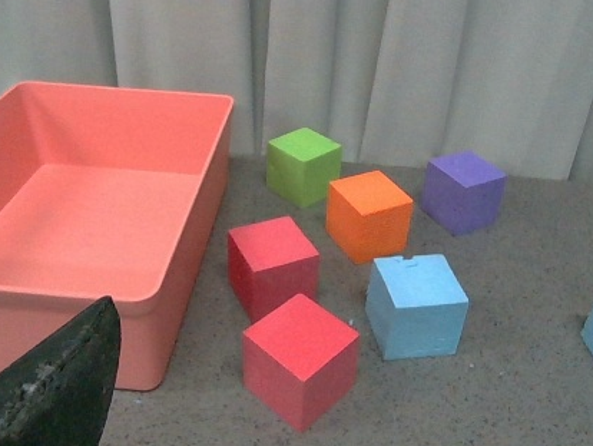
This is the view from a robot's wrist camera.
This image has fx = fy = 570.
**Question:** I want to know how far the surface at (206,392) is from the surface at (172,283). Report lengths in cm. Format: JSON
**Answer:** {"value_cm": 8.6}

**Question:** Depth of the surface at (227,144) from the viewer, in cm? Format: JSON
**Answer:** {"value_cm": 62.4}

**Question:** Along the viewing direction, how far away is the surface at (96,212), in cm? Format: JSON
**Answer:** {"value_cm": 61.2}

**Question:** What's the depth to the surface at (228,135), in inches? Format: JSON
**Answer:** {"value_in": 24.2}

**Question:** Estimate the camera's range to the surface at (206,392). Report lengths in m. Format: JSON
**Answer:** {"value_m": 0.427}

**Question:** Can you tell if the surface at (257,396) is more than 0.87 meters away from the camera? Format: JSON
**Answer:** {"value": false}

